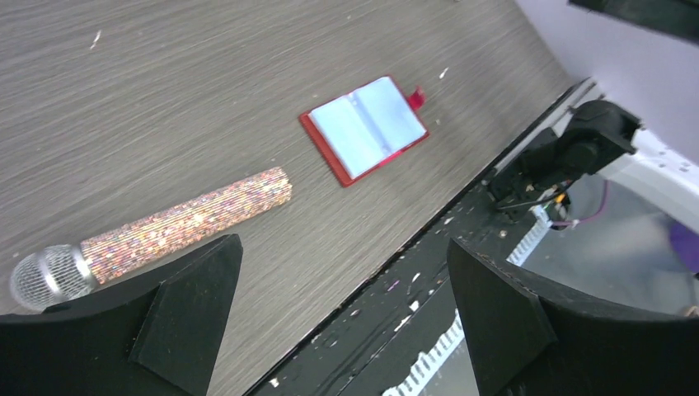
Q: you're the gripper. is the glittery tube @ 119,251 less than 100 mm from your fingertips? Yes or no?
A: no
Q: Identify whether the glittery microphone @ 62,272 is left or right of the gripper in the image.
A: left
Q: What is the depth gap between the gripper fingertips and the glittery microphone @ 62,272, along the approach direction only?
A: 46 mm
